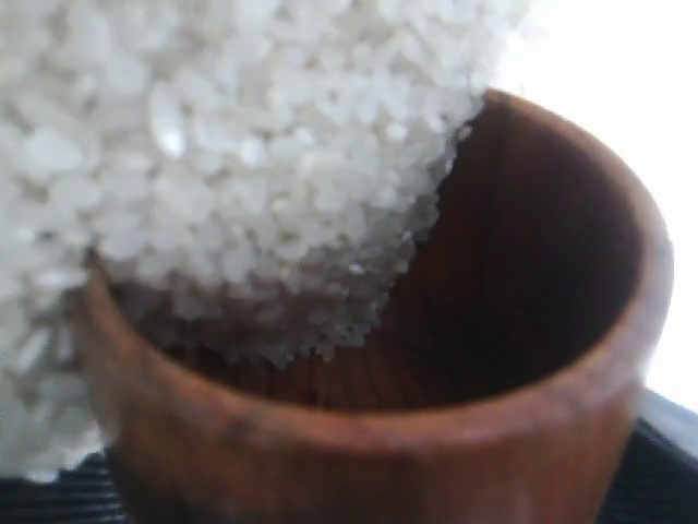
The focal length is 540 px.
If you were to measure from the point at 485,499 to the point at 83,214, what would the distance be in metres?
0.056

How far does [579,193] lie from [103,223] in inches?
2.70

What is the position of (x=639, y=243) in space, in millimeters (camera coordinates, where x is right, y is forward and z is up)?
(38, 70, 0)

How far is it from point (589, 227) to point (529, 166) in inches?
0.61

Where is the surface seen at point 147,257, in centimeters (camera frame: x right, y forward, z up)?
(-2.7, 7.4, -0.2)

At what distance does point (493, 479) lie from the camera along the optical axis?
0.175 feet

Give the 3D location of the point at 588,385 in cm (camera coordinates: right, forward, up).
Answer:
(2.4, 5.5, -1.5)

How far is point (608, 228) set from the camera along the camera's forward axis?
3.09 inches

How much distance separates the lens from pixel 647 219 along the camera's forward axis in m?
0.072

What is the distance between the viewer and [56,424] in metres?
0.074

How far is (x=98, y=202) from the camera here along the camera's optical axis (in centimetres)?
6.6

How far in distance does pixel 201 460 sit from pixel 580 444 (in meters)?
0.039

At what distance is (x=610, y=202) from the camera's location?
0.255 ft

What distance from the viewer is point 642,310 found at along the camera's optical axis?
62mm

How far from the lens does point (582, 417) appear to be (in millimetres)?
53

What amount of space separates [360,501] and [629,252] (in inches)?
1.90

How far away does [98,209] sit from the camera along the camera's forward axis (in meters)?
0.067
